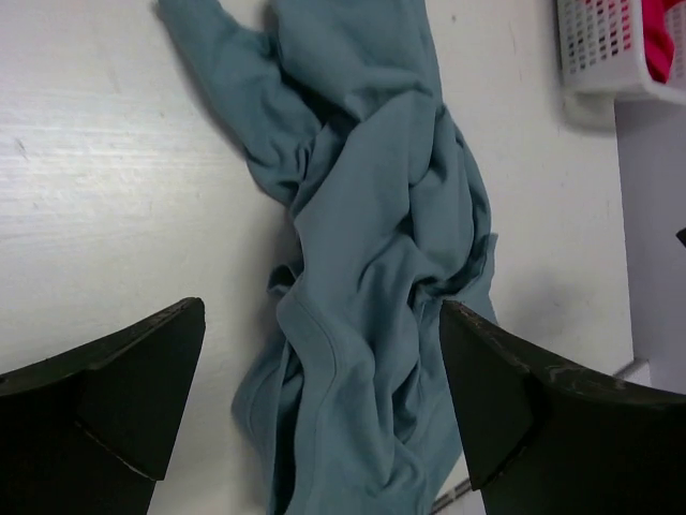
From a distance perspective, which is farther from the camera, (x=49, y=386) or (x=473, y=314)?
(x=473, y=314)

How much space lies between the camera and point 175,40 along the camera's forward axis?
0.267 meters

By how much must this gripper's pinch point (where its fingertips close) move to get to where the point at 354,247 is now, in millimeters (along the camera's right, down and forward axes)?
(18, -26, 137)

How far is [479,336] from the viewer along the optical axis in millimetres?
106

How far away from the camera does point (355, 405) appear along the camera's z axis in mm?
297

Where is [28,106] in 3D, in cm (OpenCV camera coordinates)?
(-16.5, -8.3, 22.4)

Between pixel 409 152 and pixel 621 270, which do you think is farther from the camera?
pixel 621 270

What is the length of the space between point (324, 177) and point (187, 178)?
0.090m

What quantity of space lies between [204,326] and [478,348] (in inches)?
3.79

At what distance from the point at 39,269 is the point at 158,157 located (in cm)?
9.3

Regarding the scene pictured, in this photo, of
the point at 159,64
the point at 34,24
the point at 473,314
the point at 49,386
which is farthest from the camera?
the point at 159,64

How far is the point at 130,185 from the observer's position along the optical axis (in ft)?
0.829

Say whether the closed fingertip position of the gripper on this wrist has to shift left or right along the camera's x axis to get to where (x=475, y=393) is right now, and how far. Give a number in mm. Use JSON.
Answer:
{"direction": "right", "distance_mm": 42}

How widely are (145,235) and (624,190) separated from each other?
75.0cm

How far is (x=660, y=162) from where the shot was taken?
65.5cm

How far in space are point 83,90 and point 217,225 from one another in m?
0.108

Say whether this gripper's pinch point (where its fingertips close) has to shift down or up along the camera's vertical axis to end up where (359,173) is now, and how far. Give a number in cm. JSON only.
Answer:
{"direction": "up", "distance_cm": 7.3}

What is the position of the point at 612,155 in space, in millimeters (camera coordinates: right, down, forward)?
(433, -166, 648)

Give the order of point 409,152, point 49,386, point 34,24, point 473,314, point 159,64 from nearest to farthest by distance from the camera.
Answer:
point 49,386, point 473,314, point 34,24, point 159,64, point 409,152

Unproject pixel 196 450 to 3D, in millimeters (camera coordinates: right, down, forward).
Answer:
(-91, 124, 276)

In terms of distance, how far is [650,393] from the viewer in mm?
68

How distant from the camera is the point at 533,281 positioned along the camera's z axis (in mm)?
515

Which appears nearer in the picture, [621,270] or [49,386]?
[49,386]

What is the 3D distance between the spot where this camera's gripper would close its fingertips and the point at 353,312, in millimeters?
155

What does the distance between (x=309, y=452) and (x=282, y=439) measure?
0.068ft

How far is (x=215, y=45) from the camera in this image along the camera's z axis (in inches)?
10.24

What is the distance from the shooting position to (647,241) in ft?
2.253
